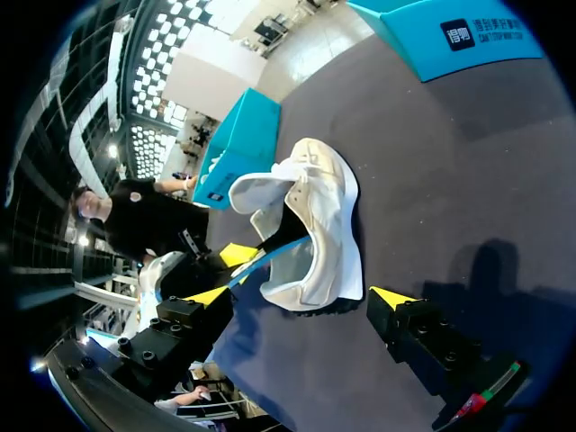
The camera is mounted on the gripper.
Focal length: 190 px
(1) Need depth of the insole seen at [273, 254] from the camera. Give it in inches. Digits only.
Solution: 8.0
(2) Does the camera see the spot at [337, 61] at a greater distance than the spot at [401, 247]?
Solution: yes
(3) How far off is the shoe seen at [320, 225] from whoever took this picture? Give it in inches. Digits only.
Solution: 8.3
